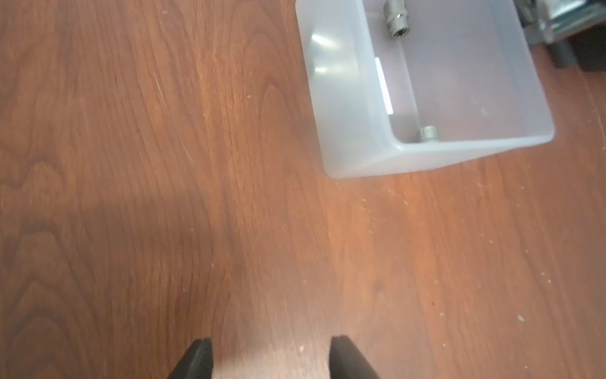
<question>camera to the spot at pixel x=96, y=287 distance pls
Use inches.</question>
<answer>4.8</answer>
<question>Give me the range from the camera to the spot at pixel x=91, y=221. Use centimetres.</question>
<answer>12.7</answer>
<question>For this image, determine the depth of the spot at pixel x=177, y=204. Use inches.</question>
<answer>5.7</answer>
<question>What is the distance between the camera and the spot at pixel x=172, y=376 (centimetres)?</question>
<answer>6.9</answer>
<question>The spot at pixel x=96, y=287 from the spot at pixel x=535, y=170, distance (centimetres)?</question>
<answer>35.0</answer>
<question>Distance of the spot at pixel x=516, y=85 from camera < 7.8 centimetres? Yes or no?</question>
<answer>no</answer>
